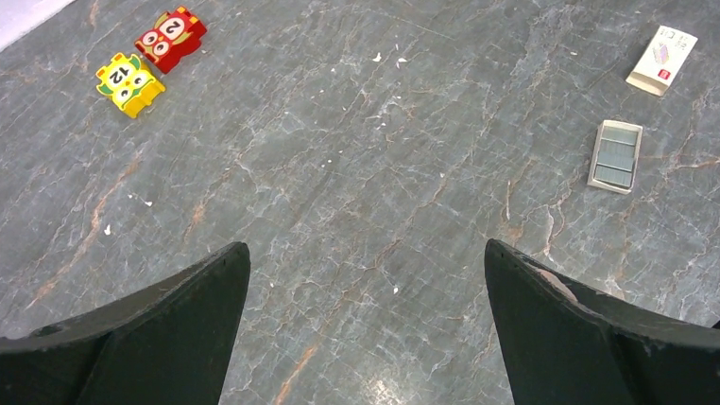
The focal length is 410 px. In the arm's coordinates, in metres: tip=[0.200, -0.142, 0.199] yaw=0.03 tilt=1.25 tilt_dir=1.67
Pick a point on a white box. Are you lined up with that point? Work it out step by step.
White box: pixel (671, 44)
Where the gripper would land if it went straight down: (413, 304)
Error right in the image ≈ 0.228 m
Error up in the image ≈ 0.204 m
Image right, in the arm's axes = (cos(yaw), sin(yaw)) = (cos(0.03), sin(0.03)) = (1.000, 0.030)
Image up, in the arm's axes = (-sin(yaw), cos(yaw)) = (-0.030, 1.000)
Move = error right · image right + error up · image up = 0.228 · (1.000, 0.030) + 0.204 · (-0.030, 1.000) = (0.222, 0.211) m
Goal = tip + move = (0.200, -0.142) + (0.222, 0.211) = (0.422, 0.069) m
Length of the move = √(0.222² + 0.211²) = 0.306 m
Lined up (within 0.02 m)? 0.306 ≥ 0.02, so no
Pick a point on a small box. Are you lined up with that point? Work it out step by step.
Small box: pixel (615, 156)
Where the gripper would land if it went straight down: (413, 304)
Error right in the image ≈ 0.167 m
Error up in the image ≈ 0.108 m
Image right, in the arm's axes = (cos(yaw), sin(yaw)) = (cos(0.03), sin(0.03)) = (1.000, 0.030)
Image up, in the arm's axes = (-sin(yaw), cos(yaw)) = (-0.030, 1.000)
Move = error right · image right + error up · image up = 0.167 · (1.000, 0.030) + 0.108 · (-0.030, 1.000) = (0.164, 0.113) m
Goal = tip + move = (0.200, -0.142) + (0.164, 0.113) = (0.364, -0.029) m
Length of the move = √(0.164² + 0.113²) = 0.199 m
Lined up (within 0.02 m)? 0.199 ≥ 0.02, so no
